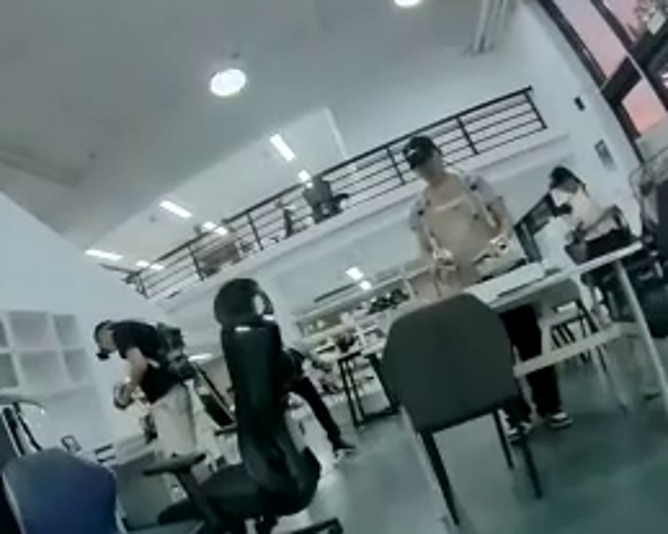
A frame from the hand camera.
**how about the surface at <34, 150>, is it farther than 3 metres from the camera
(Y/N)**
Y

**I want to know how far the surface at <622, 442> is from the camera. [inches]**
49.7 inches

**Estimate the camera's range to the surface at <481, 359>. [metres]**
1.174 metres

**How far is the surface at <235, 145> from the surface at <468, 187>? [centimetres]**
547.1 centimetres

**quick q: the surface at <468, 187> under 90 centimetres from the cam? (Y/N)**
N

